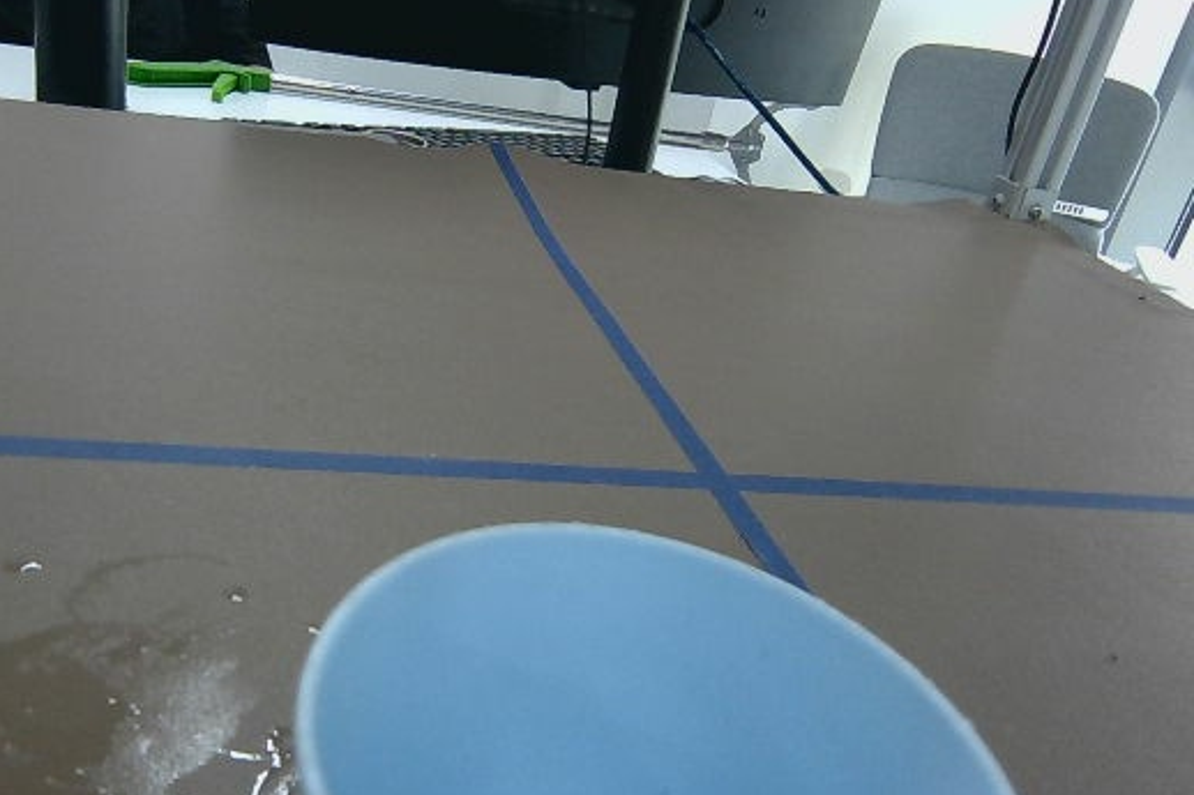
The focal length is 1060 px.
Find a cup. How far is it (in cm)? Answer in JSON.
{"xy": [586, 738], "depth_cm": 15.8}
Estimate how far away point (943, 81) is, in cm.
184.9
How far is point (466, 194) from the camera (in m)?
0.59
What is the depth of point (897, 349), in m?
0.48
